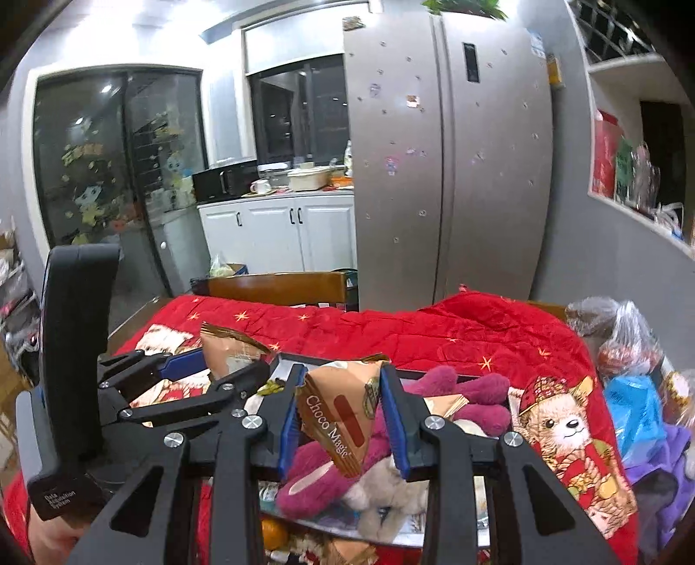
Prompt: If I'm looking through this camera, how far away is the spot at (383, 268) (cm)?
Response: 127.7 centimeters

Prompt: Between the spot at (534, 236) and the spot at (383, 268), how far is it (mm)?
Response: 754 millimeters

